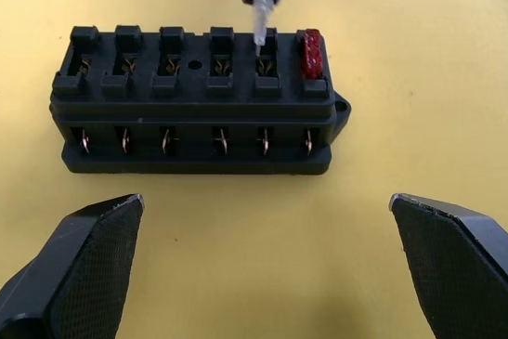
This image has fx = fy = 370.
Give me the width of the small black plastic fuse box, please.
A gripper closing on the small black plastic fuse box needs an opening of about 51mm.

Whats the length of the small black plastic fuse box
Tip to tip, the small black plastic fuse box measures about 107mm.

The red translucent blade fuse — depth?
The red translucent blade fuse has a depth from the camera of 124mm.

